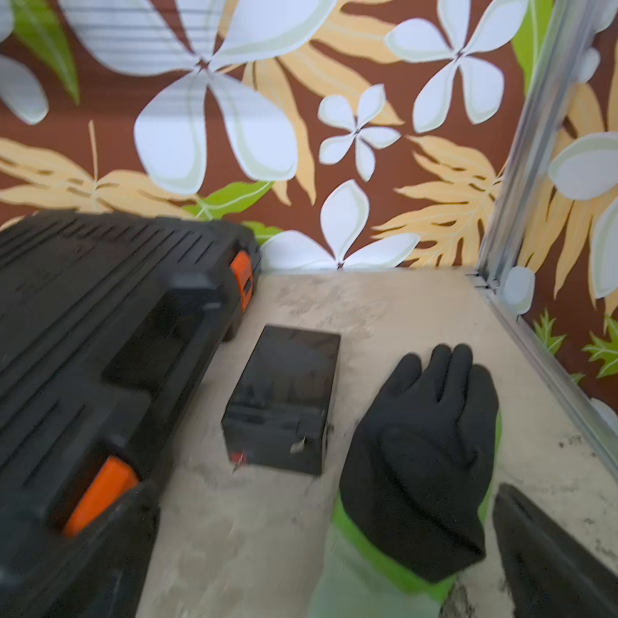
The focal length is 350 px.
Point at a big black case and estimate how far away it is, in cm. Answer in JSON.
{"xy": [13, 374], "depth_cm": 21.7}
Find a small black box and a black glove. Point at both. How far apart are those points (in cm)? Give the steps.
Small black box: at (281, 406), depth ≈ 23.7 cm
Black glove: at (425, 455), depth ≈ 23.8 cm
Gap across the image ≈ 10.4 cm
Depth gap = 23.8 - 23.7 = 0.1 cm
Total distance = √(gap across the image² + depth gap²) = √(10.4² + 0.1²) = 10.4 cm
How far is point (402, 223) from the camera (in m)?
0.481
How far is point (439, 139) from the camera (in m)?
0.427
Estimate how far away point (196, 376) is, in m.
0.263
